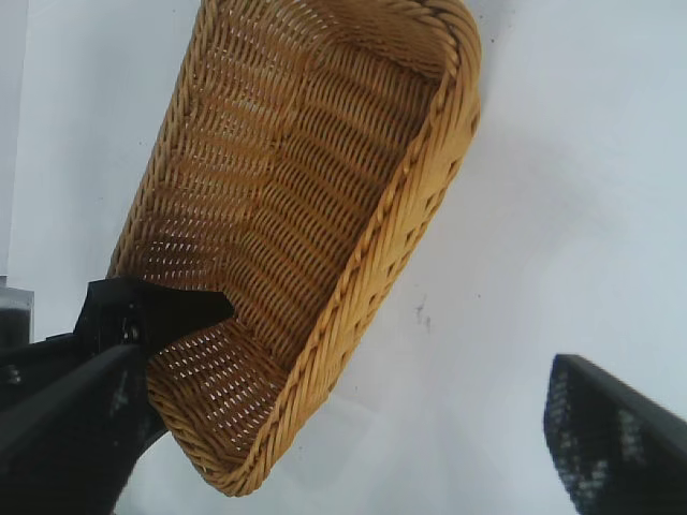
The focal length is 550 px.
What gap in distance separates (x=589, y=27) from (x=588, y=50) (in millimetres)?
12

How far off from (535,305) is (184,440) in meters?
0.213

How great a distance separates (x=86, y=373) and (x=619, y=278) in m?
0.240

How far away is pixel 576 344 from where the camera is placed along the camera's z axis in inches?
10.77

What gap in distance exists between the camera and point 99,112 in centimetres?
52.5

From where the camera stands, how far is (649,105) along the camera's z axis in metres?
0.258

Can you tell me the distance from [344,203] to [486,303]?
4.38 inches

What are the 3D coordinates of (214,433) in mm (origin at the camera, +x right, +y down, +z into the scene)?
(-78, 105, 321)

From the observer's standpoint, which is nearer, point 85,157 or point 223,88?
point 223,88

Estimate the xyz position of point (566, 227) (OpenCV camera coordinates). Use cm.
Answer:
(11.0, -1.3, 27.7)

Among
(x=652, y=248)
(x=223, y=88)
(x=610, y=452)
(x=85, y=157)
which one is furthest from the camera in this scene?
(x=85, y=157)

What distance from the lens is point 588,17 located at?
27.3 cm

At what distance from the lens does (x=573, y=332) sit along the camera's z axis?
0.275 meters

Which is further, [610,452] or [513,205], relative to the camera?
[513,205]

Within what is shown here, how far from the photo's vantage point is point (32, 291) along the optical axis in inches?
23.88

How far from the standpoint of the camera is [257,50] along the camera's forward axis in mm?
346

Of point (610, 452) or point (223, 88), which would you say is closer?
point (610, 452)

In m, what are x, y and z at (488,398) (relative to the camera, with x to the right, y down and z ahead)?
(0.077, 0.079, 0.300)

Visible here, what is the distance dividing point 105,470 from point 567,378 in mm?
91

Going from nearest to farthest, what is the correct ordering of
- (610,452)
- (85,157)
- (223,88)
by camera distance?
(610,452), (223,88), (85,157)

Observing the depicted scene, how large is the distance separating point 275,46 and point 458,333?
21.2 centimetres

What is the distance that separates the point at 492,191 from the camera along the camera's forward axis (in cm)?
29.9

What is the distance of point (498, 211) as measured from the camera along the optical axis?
29.7 centimetres
